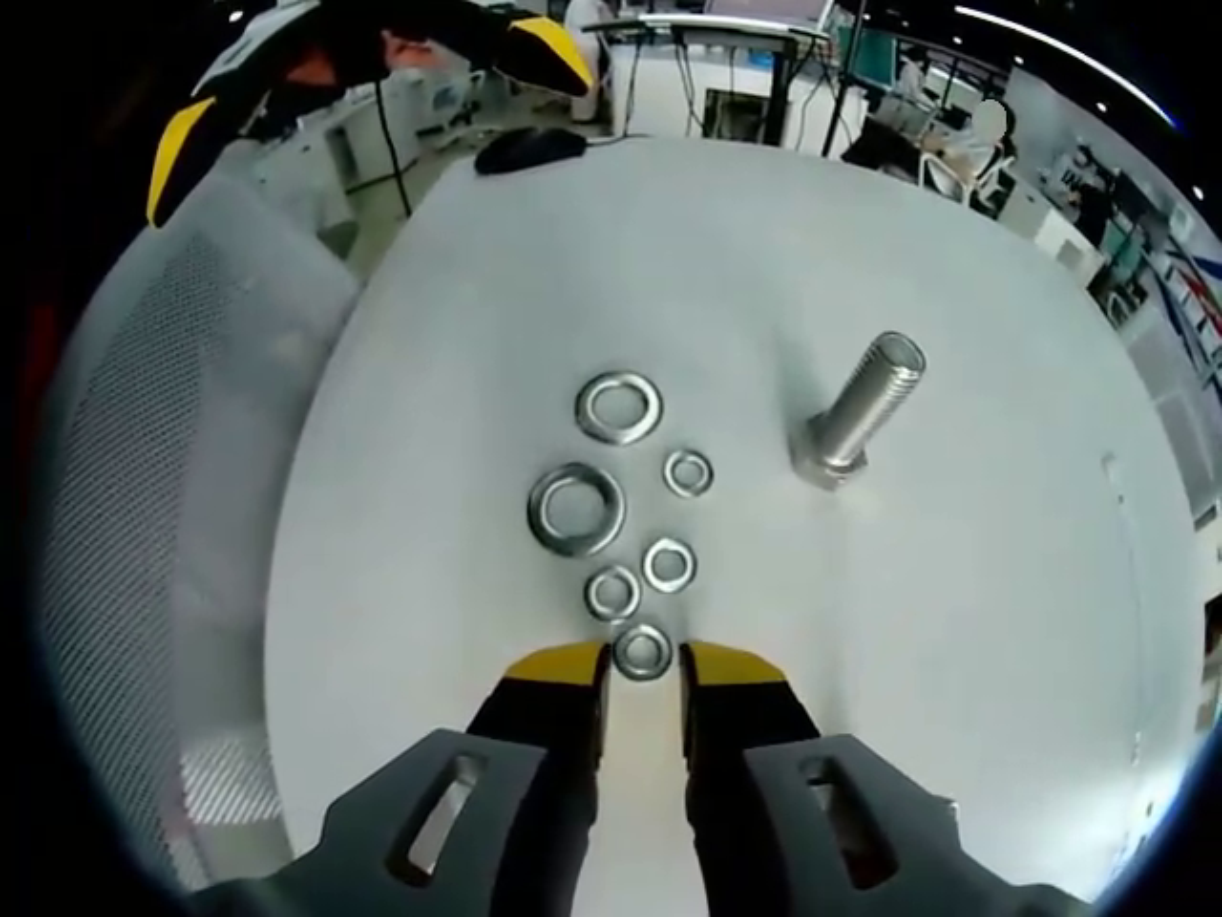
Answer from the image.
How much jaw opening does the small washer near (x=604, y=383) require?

Around 35 millimeters across.

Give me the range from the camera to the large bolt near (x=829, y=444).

The camera is 135 millimeters from the large bolt near (x=829, y=444).

